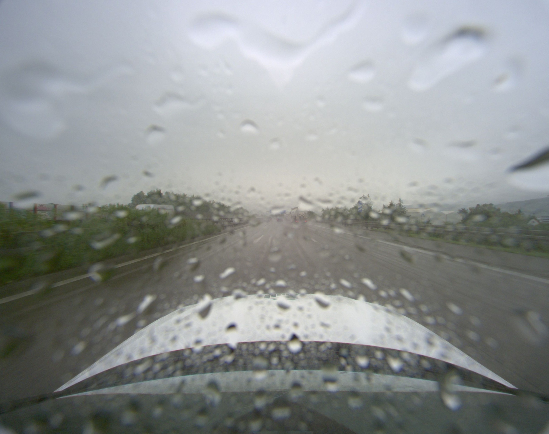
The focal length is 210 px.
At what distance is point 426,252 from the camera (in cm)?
849

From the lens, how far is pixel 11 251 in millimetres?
5246

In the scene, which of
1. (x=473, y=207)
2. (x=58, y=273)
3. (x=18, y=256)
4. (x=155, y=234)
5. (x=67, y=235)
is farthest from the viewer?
(x=473, y=207)

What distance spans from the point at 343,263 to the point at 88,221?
32.7ft

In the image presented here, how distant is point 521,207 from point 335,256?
18.5 m

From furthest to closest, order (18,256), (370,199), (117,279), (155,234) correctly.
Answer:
(370,199) > (155,234) > (117,279) > (18,256)

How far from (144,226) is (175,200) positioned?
5150cm

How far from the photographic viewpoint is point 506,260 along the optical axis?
22.5 ft

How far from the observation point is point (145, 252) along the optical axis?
30.7 feet

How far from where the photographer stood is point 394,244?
428 inches

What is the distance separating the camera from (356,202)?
28827mm

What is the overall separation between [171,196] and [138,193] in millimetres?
10742

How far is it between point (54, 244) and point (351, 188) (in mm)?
28858

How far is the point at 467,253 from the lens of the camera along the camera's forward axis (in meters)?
7.97

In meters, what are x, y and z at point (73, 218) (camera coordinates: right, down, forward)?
(-8.24, 0.10, 8.25)

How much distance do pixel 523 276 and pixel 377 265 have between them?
3.20m

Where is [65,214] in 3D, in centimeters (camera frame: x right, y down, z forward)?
(-898, -5, 867)

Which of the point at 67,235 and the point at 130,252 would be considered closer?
the point at 67,235

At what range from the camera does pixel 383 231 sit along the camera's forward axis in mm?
18970

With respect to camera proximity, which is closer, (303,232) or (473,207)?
(303,232)

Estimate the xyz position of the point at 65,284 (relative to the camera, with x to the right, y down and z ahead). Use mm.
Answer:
(-5150, 1629, 4968)

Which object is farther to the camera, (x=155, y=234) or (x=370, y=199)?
(x=370, y=199)

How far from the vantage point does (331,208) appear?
210 feet
